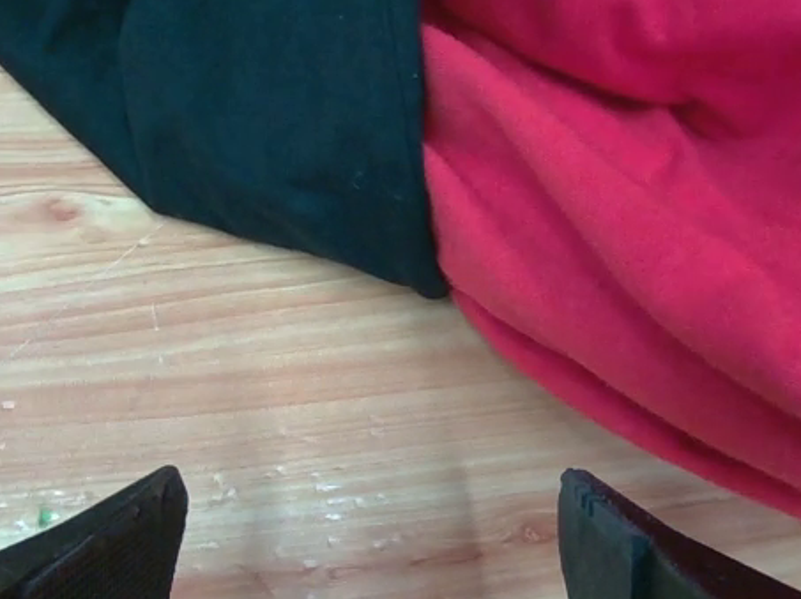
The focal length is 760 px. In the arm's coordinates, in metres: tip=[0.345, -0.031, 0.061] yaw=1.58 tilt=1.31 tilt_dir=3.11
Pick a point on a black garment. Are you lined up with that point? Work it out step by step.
Black garment: at (230, 76)
Where the gripper would land if it went straight down: (345, 548)
Gap right in the picture ≈ -0.038 m
Gap up in the picture ≈ 0.098 m
Picture right, in the arm's axes = (cos(yaw), sin(yaw)) = (cos(1.58), sin(1.58)) = (-0.009, 1.000)
Picture up, in the arm's axes = (-sin(yaw), cos(yaw)) = (-1.000, -0.009)
Move = gap right × picture right + gap up × picture up = -0.038 × (-0.009, 1.000) + 0.098 × (-1.000, -0.009) = (-0.098, -0.039) m
Target = tip + move = (0.345, -0.031) + (-0.098, -0.039) = (0.247, -0.070) m
Length of the move = √((-0.098)² + (-0.039)²) = 0.105 m
Lined up (within 0.02 m)? 0.105 ≥ 0.02, so no
